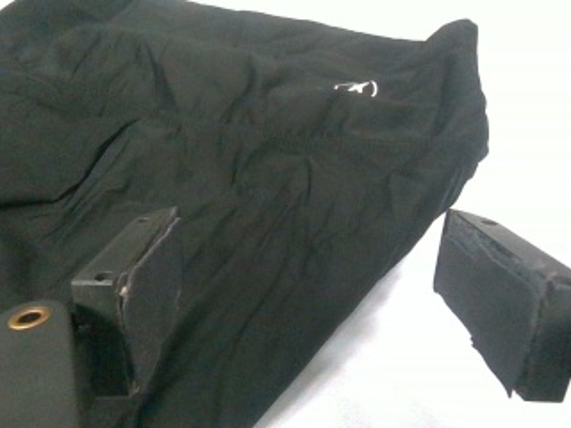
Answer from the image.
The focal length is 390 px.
Q1. Distance of the surface at x=332, y=147 from the lens? Tell me briefly.
A1. Close to 18.8 cm.

Q2. Which is at less depth: the surface at x=159, y=138 or the surface at x=29, y=320? Tell me briefly.
A2. That would be the surface at x=29, y=320.

Q3. Between the surface at x=172, y=279 and the surface at x=218, y=318, which is at greater depth? Tell me briefly.
A3. It would be the surface at x=218, y=318.

